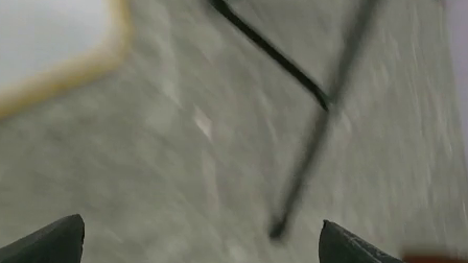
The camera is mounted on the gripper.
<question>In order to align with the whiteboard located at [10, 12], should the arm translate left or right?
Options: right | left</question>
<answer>left</answer>
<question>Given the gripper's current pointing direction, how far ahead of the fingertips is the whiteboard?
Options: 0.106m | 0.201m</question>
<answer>0.201m</answer>
